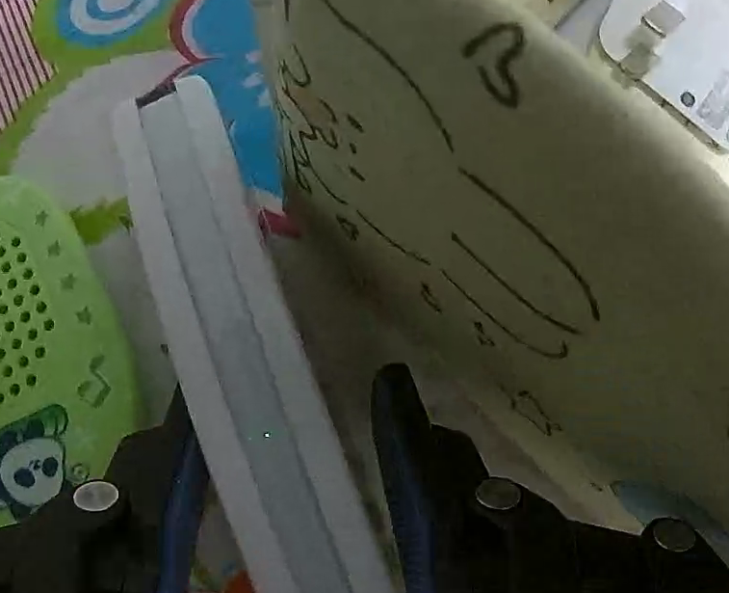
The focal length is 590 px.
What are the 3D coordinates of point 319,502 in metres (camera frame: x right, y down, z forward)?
(-0.006, 0.029, 0.079)

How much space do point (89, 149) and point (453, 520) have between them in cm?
10.9

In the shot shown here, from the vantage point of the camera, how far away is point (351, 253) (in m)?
0.112

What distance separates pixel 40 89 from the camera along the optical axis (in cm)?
12.7

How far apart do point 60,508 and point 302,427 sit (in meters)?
0.036

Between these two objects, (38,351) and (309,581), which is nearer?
(309,581)

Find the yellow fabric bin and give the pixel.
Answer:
[537, 239]

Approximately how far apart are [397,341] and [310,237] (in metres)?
0.028

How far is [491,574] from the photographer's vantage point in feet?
0.231

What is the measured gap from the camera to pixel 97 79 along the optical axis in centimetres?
12.8

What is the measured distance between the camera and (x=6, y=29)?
0.131 metres

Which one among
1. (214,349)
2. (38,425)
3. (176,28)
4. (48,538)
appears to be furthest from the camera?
(176,28)

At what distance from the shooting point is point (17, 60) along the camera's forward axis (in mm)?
129

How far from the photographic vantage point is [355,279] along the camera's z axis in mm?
122

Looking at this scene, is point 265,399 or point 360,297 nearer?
point 265,399

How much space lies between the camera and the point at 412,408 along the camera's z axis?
0.099 m

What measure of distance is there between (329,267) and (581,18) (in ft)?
0.310

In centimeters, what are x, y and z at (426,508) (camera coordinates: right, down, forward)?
(0.9, 3.0, 8.0)
